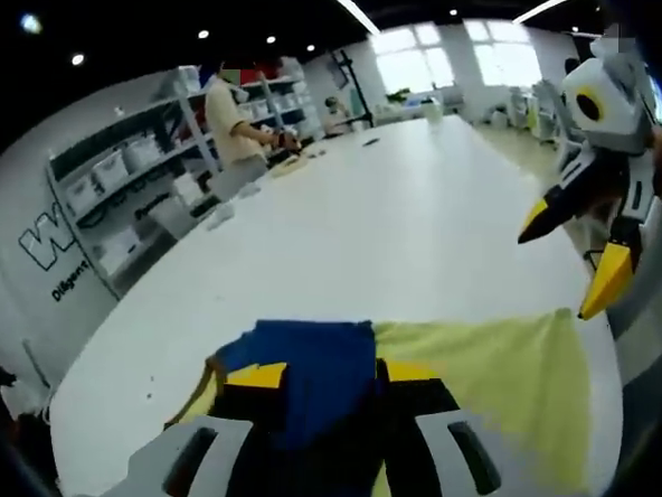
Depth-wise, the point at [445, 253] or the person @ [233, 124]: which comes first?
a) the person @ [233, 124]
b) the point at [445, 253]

b)

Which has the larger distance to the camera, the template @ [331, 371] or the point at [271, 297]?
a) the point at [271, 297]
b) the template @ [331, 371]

a)

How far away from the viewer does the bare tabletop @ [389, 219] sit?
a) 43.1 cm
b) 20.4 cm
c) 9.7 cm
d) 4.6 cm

a)

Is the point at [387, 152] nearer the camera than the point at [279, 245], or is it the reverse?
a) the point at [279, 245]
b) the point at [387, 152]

a)

